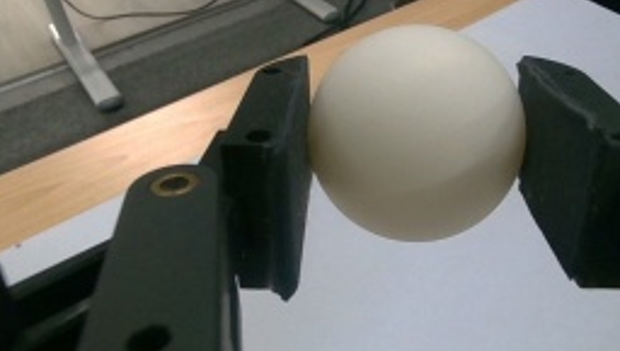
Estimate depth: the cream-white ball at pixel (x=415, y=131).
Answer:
9.8 cm
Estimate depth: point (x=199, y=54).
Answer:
172.7 cm
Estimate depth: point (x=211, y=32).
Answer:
182.5 cm
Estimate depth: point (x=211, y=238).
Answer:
6.9 cm
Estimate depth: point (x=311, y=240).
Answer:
35.3 cm
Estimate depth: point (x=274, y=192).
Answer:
8.4 cm
